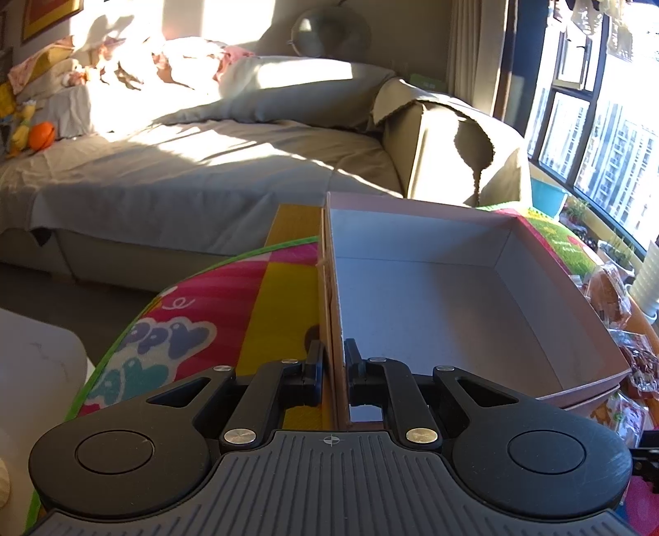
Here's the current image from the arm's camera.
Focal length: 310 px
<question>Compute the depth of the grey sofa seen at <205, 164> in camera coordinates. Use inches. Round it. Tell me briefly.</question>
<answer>27 in, roughly.</answer>
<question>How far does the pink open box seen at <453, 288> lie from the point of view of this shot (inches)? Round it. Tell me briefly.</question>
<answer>10 in from the camera.</answer>
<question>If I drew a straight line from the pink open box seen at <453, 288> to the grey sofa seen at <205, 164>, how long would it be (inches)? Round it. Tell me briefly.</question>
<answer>My estimate is 26 in.</answer>
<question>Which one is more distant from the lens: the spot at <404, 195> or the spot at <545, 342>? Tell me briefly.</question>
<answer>The more distant is the spot at <404, 195>.</answer>
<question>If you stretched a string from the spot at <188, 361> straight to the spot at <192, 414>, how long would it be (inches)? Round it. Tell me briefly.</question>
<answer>I'd say 5 in.</answer>
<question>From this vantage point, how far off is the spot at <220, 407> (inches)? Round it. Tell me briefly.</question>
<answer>Somewhere near 3 in.</answer>
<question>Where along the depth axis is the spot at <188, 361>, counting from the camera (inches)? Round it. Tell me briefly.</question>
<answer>7 in or so.</answer>
